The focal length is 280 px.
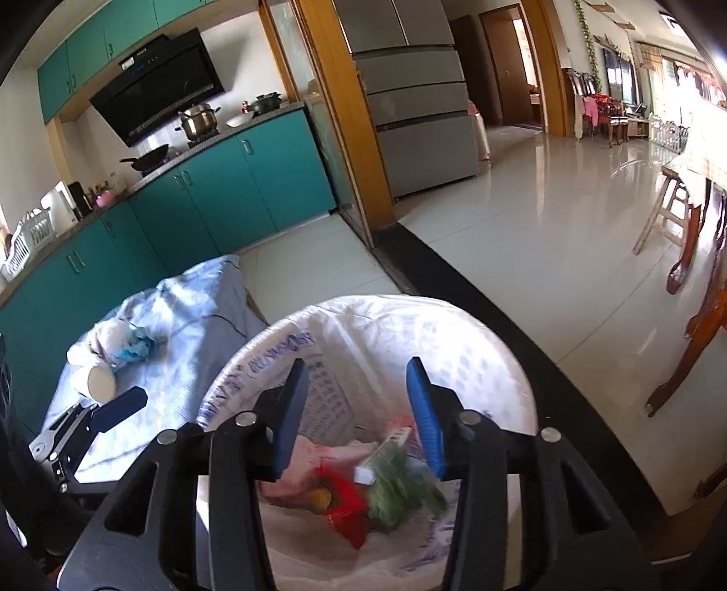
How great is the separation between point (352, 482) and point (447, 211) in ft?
4.867

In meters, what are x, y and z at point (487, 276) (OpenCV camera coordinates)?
(0.486, -0.072, 0.990)

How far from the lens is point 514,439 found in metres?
0.068

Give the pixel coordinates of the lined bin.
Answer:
[477, 346]

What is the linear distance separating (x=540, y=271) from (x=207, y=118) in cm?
206.6

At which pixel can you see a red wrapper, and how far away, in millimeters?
(346, 509), 186 millimeters

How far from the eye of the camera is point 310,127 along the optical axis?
1.510 m

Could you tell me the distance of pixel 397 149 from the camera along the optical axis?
1.504 metres

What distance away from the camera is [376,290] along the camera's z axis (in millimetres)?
1093

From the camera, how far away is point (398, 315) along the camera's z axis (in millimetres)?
285

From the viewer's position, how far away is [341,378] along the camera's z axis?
339 mm

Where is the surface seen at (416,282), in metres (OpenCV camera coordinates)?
(0.213, -0.046, 1.049)

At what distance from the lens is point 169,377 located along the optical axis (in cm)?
25.7

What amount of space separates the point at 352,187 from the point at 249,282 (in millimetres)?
747

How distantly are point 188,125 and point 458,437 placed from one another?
206.8 cm

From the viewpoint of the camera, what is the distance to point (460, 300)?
91.2 cm

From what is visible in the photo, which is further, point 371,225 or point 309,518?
point 371,225

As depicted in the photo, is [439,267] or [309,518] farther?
[439,267]

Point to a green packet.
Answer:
[400, 496]

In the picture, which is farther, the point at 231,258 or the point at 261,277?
the point at 261,277
